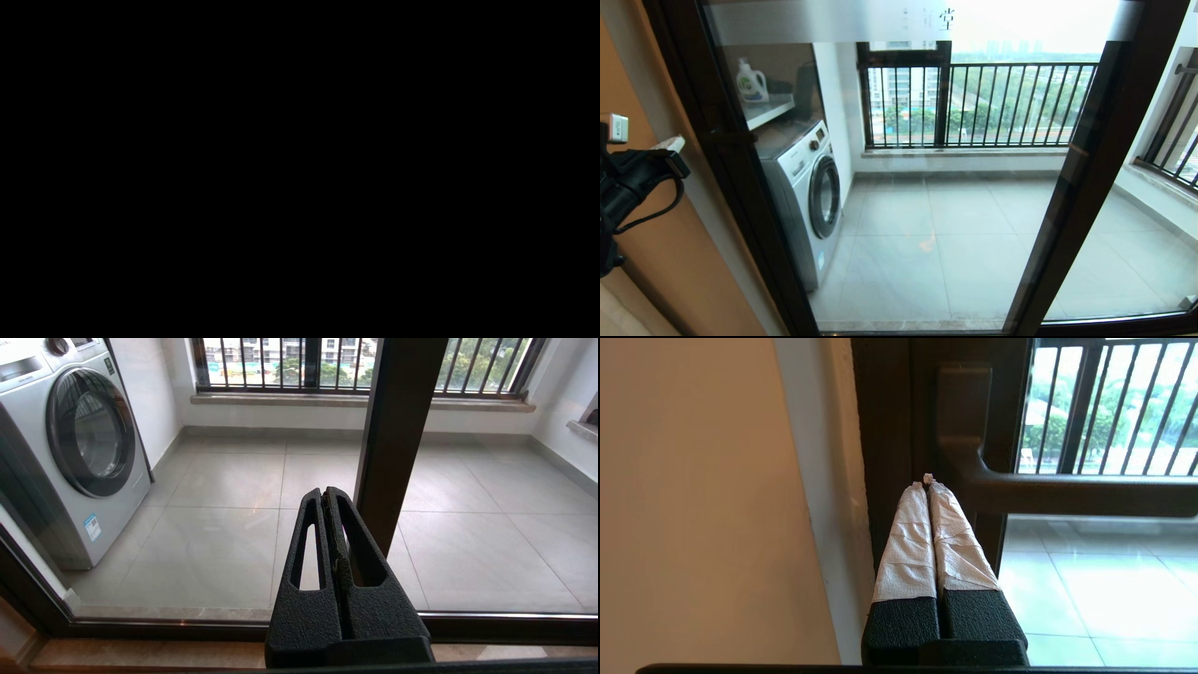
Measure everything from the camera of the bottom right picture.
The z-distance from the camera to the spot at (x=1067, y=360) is one hundred fifty-eight centimetres.
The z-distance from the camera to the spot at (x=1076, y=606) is one hundred forty-two centimetres.
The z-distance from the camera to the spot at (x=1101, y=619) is one hundred thirty-five centimetres.
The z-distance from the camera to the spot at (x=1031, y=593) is one hundred fifty centimetres.
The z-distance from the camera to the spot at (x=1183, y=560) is one hundred sixty-three centimetres.
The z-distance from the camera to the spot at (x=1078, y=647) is one hundred twenty-four centimetres.
